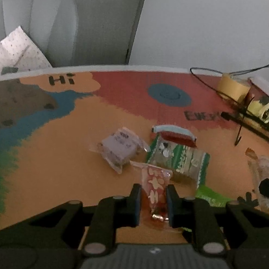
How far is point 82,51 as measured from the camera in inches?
69.87

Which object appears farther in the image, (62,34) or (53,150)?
(62,34)

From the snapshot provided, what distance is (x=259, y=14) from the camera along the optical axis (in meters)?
0.672

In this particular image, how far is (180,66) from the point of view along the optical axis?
1.278 metres

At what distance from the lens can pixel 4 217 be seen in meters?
0.163

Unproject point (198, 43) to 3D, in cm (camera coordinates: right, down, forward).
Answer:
(37.2, -55.3, 108.7)

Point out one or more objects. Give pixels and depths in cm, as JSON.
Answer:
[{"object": "red snack packet", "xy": [155, 190], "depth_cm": 14.5}, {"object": "counter", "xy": [62, 166], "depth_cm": 22.9}]

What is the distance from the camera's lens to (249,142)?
0.346 meters

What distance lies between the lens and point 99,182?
22.3 cm

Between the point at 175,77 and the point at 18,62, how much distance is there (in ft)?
2.246

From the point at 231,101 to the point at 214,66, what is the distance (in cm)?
66.9

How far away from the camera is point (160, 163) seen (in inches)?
9.38

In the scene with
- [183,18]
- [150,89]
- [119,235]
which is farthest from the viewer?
[183,18]

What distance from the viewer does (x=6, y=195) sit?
0.182 meters

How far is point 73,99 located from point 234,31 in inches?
35.53

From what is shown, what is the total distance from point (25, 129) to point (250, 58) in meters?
0.929

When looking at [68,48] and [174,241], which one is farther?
[68,48]

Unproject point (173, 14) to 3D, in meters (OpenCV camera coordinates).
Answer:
(0.258, -0.873, 1.265)
